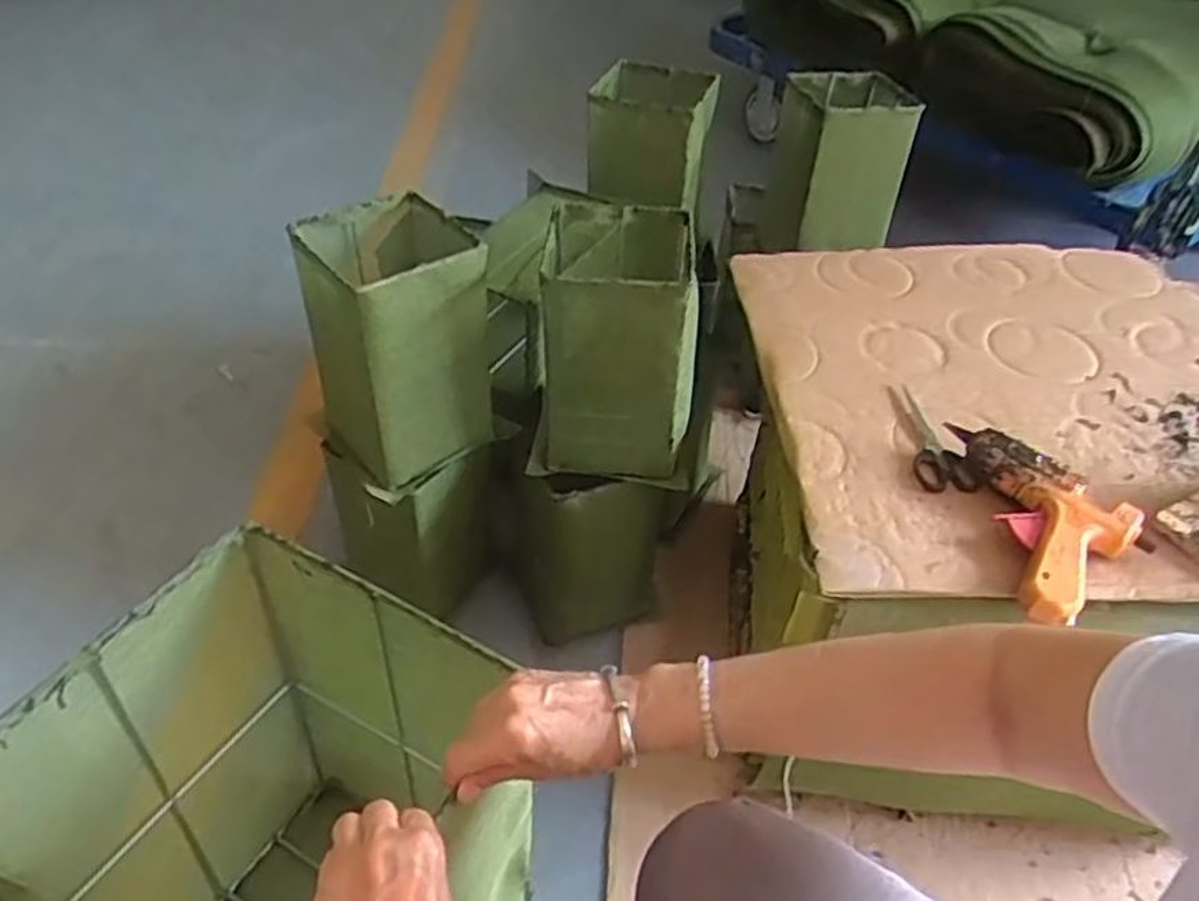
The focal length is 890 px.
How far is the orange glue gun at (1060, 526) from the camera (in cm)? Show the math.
Endpoints: (989, 427), (1073, 623)
Physical size ~ 19.2 cm
Size in pixels = sqrt((1073 - 989)**2 + (623 - 427)**2) = 213 px
Distance = focal length * physical size / size in pixels = 890 * 19.2 / 213 = 80.2 cm
